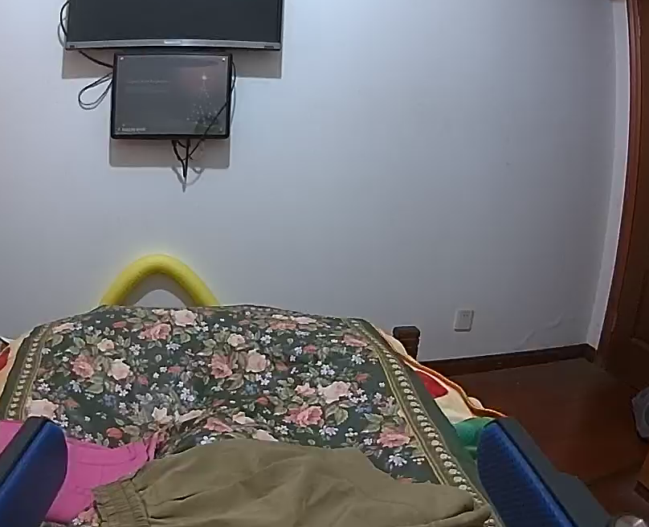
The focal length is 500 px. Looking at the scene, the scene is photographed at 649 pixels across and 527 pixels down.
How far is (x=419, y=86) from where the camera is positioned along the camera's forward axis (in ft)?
5.912

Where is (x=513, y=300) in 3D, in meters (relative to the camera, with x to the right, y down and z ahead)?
(0.882, 0.162, 2.176)

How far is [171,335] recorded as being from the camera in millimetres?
934

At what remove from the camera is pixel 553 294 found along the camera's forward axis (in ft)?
7.392

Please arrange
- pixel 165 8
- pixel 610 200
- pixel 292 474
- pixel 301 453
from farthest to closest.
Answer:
1. pixel 610 200
2. pixel 165 8
3. pixel 301 453
4. pixel 292 474

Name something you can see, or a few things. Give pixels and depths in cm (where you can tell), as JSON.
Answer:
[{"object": "pink garment", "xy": [102, 471]}, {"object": "bedspread", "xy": [238, 367], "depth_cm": 90.3}]

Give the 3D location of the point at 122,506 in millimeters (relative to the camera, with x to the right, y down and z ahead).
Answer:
(-212, 261, 451)

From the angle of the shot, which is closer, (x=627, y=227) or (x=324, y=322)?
(x=324, y=322)

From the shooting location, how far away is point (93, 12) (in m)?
1.344

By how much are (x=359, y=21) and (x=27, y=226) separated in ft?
4.637

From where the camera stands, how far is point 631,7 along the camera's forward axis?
1.895 meters

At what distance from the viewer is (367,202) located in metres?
1.846

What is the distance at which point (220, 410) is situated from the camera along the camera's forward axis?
70.6cm

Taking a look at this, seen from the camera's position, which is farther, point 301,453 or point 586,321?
point 586,321

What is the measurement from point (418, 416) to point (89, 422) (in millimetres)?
528

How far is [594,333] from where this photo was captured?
236.7cm

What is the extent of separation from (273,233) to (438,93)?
0.848 m

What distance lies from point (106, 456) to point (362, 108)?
1.483 meters
